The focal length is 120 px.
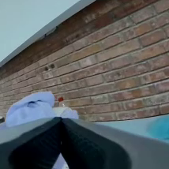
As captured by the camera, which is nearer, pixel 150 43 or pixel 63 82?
pixel 150 43

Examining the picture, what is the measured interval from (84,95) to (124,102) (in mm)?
244

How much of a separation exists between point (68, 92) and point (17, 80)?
66.7cm

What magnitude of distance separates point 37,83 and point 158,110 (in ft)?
2.879

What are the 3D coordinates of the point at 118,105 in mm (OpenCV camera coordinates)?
(191, 121, 701)

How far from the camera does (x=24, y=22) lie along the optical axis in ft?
2.189

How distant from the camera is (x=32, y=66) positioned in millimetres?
949

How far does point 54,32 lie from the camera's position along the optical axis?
74.6 cm

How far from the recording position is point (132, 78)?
620 mm

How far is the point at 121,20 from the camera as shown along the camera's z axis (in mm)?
547

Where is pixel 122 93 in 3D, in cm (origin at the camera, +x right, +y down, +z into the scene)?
(20.9, 5.2, 66.8)

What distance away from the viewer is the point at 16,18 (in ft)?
2.288

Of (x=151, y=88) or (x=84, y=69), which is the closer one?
(x=151, y=88)

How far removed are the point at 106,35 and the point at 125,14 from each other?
0.480 ft

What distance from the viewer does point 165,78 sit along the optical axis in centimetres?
54.7

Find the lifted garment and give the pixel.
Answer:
(33, 107)

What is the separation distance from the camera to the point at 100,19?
58.9 cm

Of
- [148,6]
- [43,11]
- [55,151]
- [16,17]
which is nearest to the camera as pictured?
[55,151]
